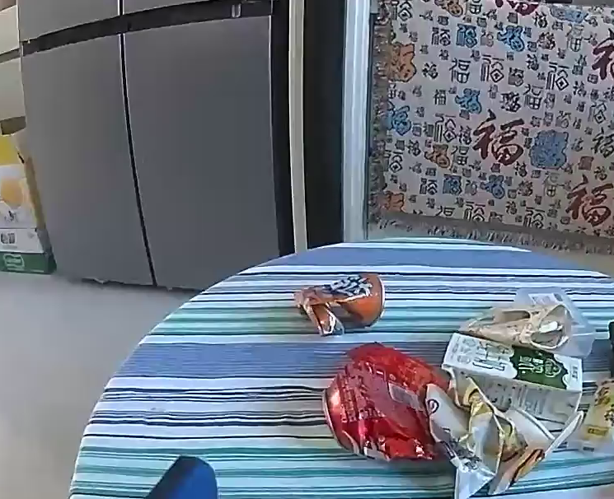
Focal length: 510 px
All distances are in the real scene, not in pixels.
As the crow flies, the point at [391, 382] to the point at [132, 370] is 0.260 m.
Measured from the camera, the point at [132, 370] is 0.475 m away.
As the crow flies, the point at [350, 33] to the point at [594, 121] is 0.584 m.
The point at [320, 195] and the point at [278, 282] sit about 0.646 m from each other.
In camera coordinates, the point at [166, 287] has a depth of 1.548 m.
